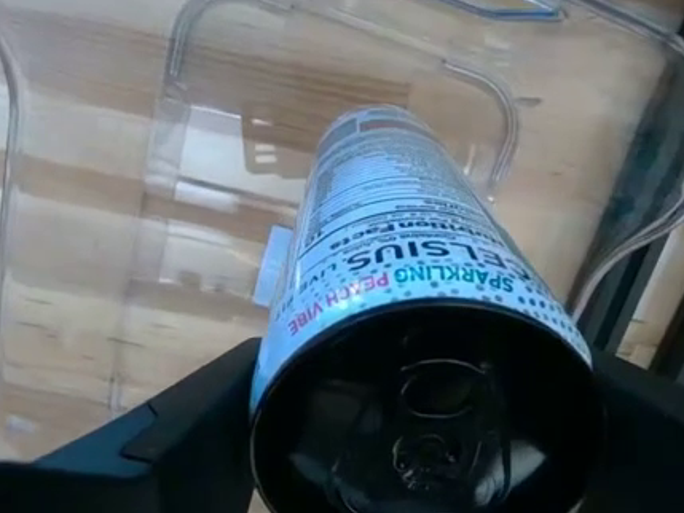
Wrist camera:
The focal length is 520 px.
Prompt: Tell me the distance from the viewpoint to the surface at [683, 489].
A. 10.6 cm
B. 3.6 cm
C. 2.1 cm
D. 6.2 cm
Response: D.

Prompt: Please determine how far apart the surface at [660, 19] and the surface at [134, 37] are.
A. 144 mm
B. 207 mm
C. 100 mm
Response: B.

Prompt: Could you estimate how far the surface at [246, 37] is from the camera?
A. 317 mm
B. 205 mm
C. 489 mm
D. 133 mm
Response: B.

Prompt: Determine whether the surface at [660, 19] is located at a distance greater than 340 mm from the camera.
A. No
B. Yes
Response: A.

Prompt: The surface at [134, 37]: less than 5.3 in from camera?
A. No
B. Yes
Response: A.

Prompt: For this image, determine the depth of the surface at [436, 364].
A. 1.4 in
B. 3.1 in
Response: B.

